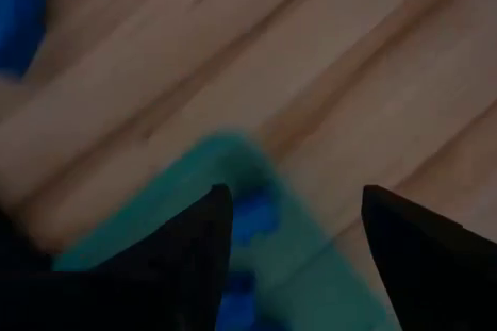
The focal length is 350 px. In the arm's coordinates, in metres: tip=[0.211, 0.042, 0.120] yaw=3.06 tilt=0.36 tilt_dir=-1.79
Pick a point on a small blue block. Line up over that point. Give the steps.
Small blue block: at (257, 213)
Where the gripper would land: (275, 172)
Offset right in the picture ~ -0.013 m
Offset up in the picture ~ -0.024 m
Picture right, in the arm's axes = (cos(yaw), sin(yaw)) = (cos(3.06), sin(3.06)) = (-0.997, 0.082)
Picture up, in the arm's axes = (-sin(yaw), cos(yaw)) = (-0.082, -0.997)
Move = offset right * picture right + offset up * picture up = -0.013 * (-0.997, 0.082) + (-0.024) * (-0.082, -0.997) = (0.015, 0.023) m
Goal = tip + move = (0.211, 0.042) + (0.015, 0.023) = (0.226, 0.065) m
Length of the move = sqrt(0.015**2 + 0.023**2) = 0.027 m
Lined up already (within 0.02 m)? 0.027 >= 0.02, so no
